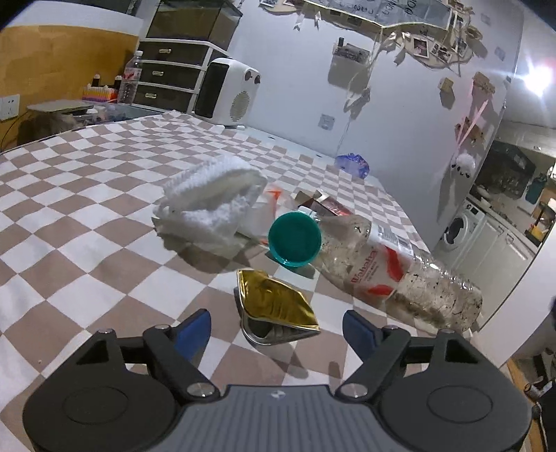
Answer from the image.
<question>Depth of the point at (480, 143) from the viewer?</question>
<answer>75 cm.</answer>
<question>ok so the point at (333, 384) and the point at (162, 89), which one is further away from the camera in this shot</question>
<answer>The point at (162, 89).</answer>
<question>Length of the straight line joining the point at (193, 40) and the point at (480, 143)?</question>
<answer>117 cm.</answer>
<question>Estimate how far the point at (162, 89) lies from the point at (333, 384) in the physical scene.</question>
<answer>101 cm.</answer>
